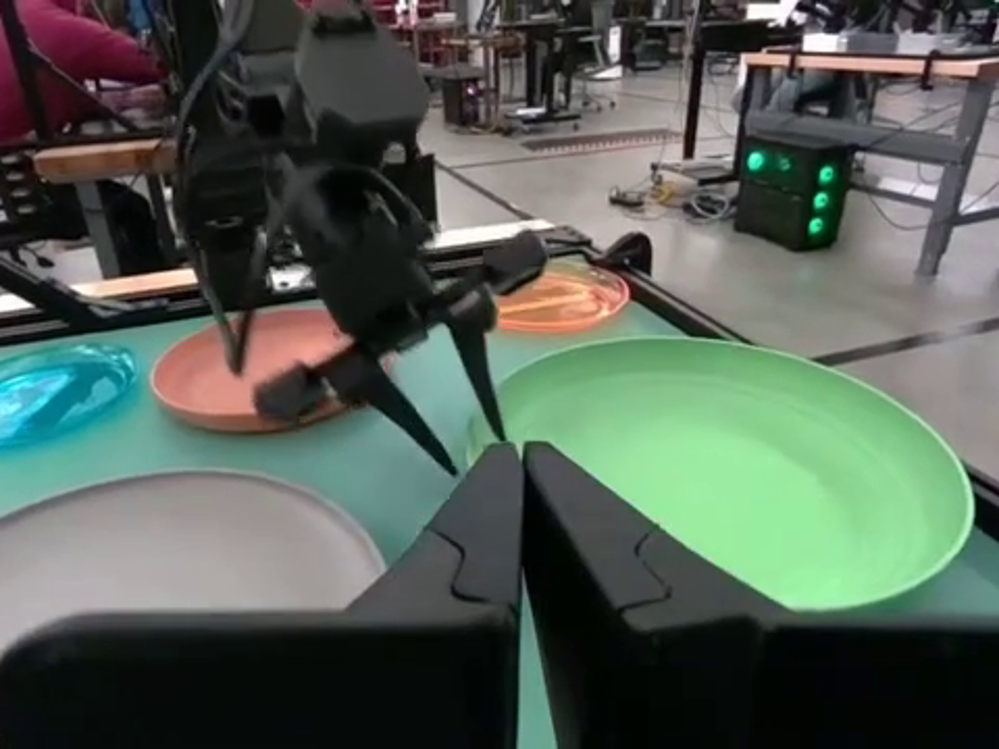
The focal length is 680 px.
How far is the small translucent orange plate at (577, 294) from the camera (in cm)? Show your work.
True size ≈ 11.3 cm
Edge pixels: (508, 297), (629, 297)
Apparent size = 629 - 508 = 121 px
Distance = focal length * true size / apparent size = 680 * 11.3 / 121 = 63.5 cm
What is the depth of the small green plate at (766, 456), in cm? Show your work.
True size ≈ 25.1 cm
Edge pixels: (582, 346), (942, 567)
Apparent size = sqrt((942 - 582)^2 + (567 - 346)^2) = 422 px
Distance = focal length * true size / apparent size = 680 * 25.1 / 422 = 40.4 cm
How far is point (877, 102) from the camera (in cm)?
372.6
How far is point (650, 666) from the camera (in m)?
0.05
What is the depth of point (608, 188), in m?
4.26
